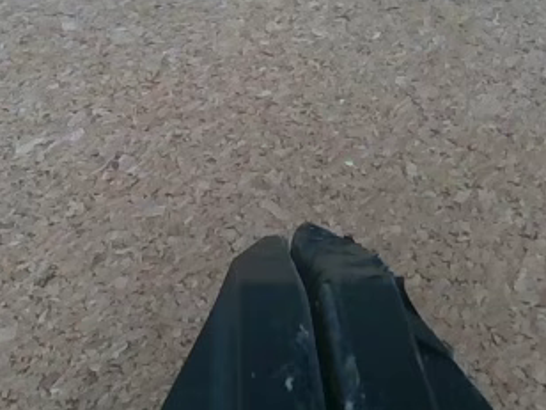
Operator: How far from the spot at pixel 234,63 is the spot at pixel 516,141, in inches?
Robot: around 2.2 inches
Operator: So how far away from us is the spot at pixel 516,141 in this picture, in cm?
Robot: around 12.5 centimetres
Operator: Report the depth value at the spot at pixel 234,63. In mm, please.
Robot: around 137 millimetres
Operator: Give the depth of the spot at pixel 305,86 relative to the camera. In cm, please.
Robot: around 13.3 centimetres
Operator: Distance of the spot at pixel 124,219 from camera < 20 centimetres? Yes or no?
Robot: yes
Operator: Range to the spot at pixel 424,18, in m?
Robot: around 0.148 metres
